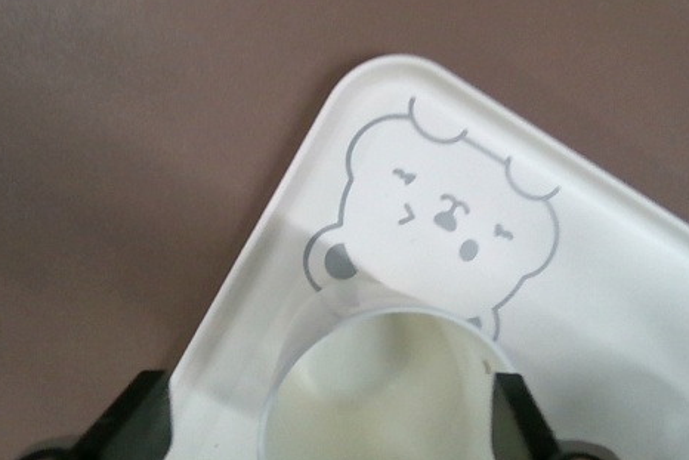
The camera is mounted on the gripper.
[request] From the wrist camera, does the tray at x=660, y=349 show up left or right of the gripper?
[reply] right
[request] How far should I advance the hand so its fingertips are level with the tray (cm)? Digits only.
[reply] 10.0
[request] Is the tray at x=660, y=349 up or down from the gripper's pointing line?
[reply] down
